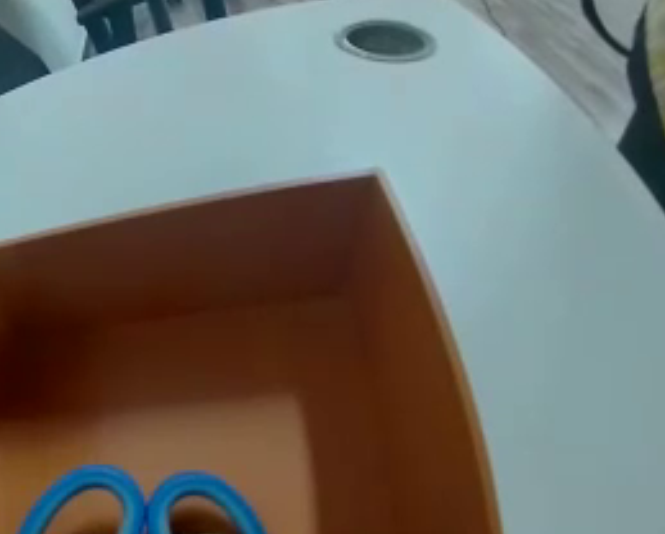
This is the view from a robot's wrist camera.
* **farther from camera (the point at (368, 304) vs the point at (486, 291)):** the point at (486, 291)
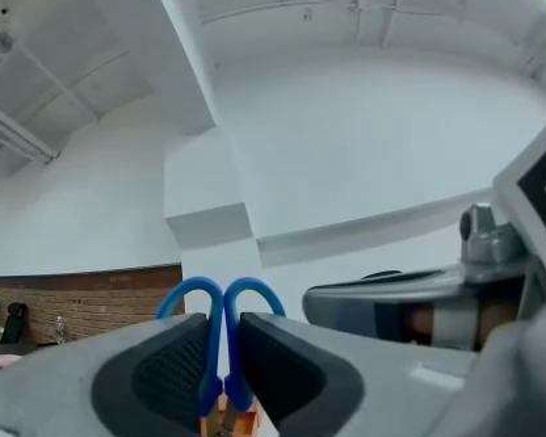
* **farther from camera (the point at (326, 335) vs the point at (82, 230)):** the point at (82, 230)
